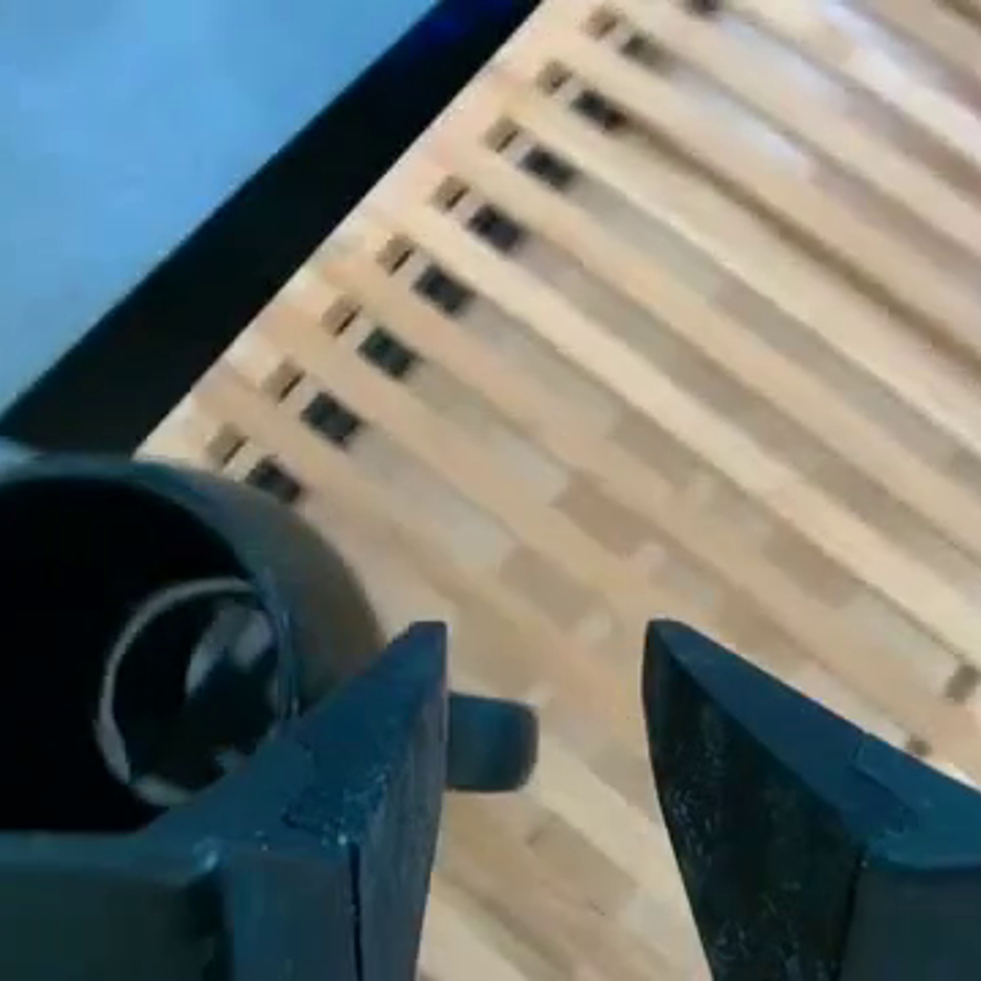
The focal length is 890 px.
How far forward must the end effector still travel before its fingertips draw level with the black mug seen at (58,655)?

7.7 cm forward.

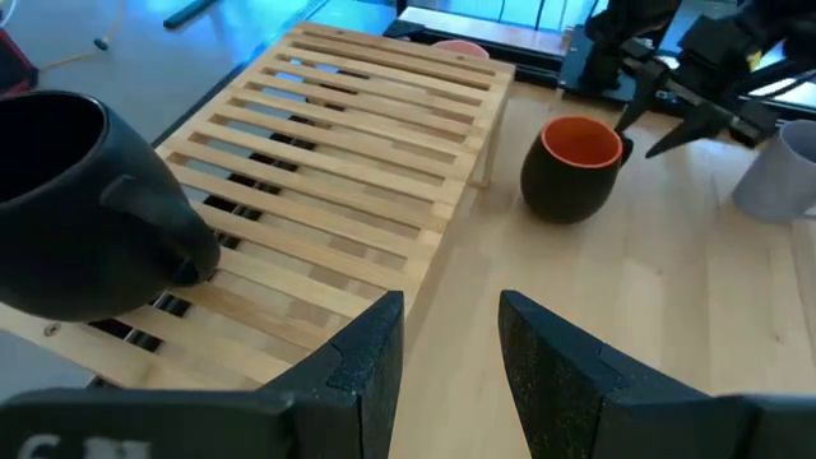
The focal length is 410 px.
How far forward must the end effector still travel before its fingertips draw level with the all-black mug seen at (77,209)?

7.5 cm forward.

